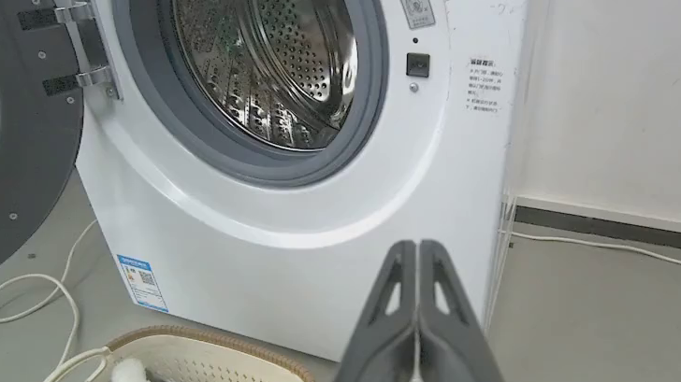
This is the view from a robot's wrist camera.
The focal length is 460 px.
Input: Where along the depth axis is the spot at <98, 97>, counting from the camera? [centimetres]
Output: 63.4 cm
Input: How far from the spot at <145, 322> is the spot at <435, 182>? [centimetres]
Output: 62.1 cm
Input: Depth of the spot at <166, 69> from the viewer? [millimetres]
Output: 617 mm
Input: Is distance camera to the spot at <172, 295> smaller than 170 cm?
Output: yes
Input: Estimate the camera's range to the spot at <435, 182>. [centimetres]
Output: 46.3 cm
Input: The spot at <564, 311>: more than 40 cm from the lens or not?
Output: yes
